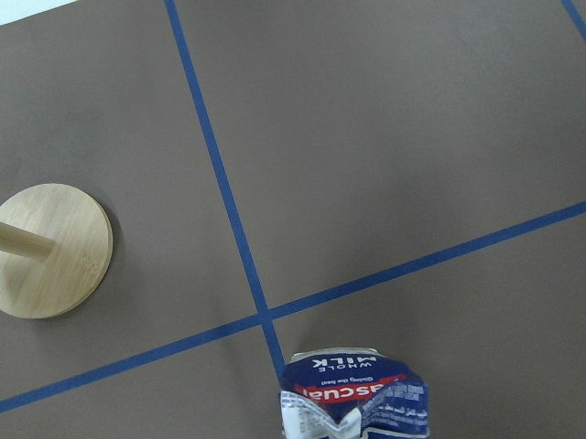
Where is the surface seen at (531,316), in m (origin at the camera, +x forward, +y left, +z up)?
(0.369, -0.207, -0.083)

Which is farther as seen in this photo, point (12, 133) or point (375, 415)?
point (12, 133)

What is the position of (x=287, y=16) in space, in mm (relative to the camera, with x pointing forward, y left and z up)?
(455, 7, 221)

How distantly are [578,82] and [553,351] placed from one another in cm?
26.3

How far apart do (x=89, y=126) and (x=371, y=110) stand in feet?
0.939

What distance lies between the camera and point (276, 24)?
453 mm

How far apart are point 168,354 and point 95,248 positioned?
11.8 centimetres

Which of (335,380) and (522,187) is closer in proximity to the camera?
(335,380)

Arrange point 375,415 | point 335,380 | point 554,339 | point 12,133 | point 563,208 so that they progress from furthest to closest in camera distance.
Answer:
point 12,133 > point 563,208 > point 554,339 > point 335,380 > point 375,415

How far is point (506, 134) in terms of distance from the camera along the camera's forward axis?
0.410m

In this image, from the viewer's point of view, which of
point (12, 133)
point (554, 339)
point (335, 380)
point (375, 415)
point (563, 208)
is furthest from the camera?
point (12, 133)

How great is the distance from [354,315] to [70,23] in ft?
1.425

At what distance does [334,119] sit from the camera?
0.423 metres

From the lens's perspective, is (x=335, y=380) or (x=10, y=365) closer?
(x=335, y=380)

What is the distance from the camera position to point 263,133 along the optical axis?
42.3 cm

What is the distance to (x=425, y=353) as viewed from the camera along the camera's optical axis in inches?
14.43

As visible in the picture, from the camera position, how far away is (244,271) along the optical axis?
391mm

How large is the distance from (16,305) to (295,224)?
10.28 inches

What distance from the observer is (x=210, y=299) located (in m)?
0.387

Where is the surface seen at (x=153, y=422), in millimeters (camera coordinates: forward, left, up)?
(364, 120, -172)

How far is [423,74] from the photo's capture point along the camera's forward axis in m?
0.430

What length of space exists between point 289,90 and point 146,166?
0.162 m

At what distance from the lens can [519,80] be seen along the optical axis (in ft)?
1.389
